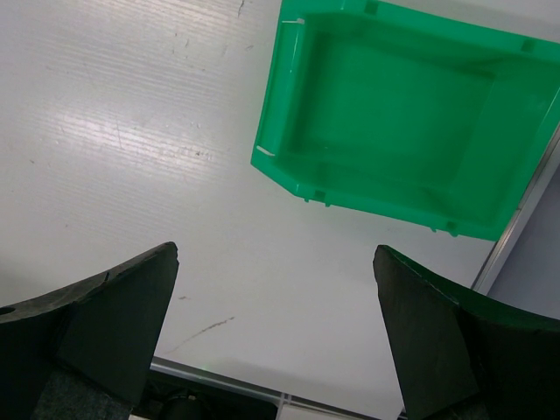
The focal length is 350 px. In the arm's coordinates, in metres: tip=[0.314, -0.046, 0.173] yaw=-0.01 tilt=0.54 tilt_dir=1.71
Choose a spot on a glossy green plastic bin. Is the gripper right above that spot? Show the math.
Glossy green plastic bin: pixel (405, 114)
Where the gripper would land: (292, 192)
Error right in the picture ≈ 0.086 m
Error up in the picture ≈ 0.046 m
Picture right, in the arm's axes = (cos(yaw), sin(yaw)) = (cos(-0.01), sin(-0.01)) = (1.000, -0.010)
Picture up, in the arm's axes = (-sin(yaw), cos(yaw)) = (0.010, 1.000)
Move = error right · picture right + error up · picture up = 0.086 · (1.000, -0.010) + 0.046 · (0.010, 1.000) = (0.086, 0.045) m
Target = tip + move = (0.314, -0.046) + (0.086, 0.045) = (0.400, -0.001) m
Distance to move = √(0.086² + 0.045²) = 0.097 m
Lined up (within 0.02 m)? 0.097 ≥ 0.02, so no
